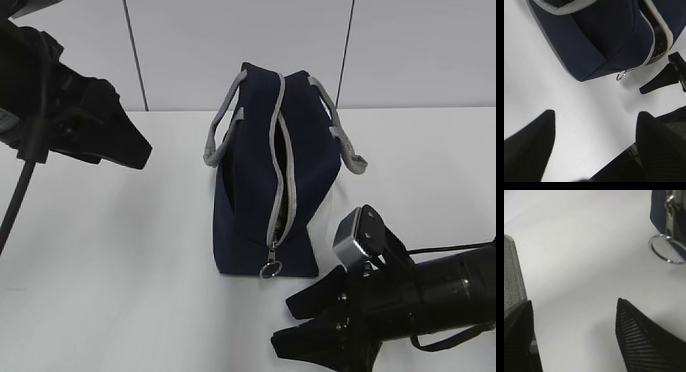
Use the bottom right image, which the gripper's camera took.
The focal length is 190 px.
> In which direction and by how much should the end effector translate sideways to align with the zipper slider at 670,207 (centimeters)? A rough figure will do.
Right: 6 centimeters
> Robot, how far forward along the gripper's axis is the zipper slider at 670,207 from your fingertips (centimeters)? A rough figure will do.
2 centimeters
